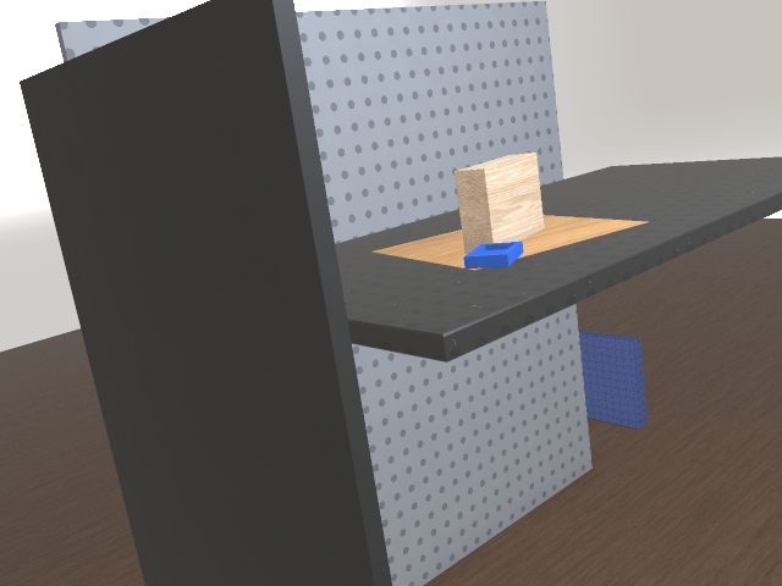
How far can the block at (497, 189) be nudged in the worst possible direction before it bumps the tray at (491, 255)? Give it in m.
0.007 metres
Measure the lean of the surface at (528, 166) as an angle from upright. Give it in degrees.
0°
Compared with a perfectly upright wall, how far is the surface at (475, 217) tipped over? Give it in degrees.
0°
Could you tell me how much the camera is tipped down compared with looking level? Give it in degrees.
13°
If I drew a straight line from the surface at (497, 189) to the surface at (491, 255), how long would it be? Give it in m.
0.140 metres
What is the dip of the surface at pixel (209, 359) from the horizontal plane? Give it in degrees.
90°
